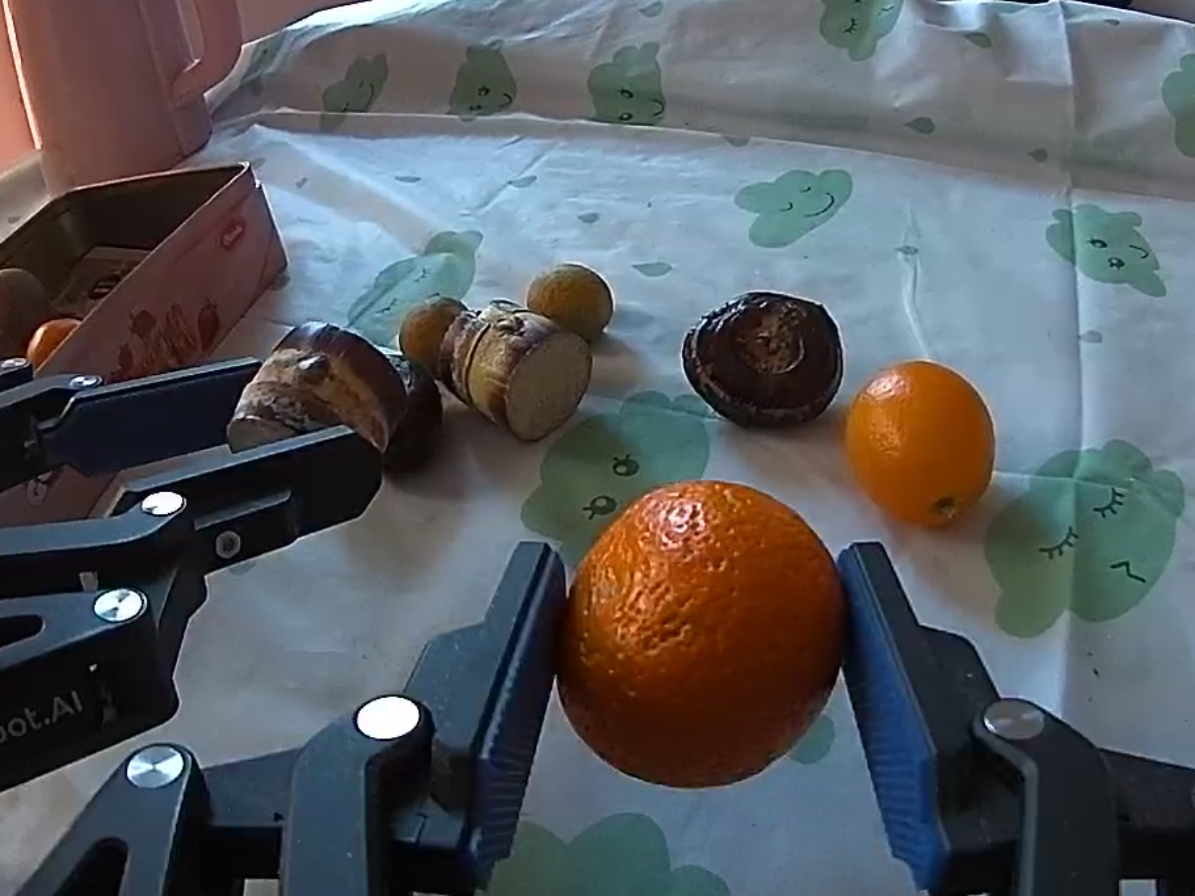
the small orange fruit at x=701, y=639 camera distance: 9.4 cm
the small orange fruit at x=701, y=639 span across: 3.7 cm
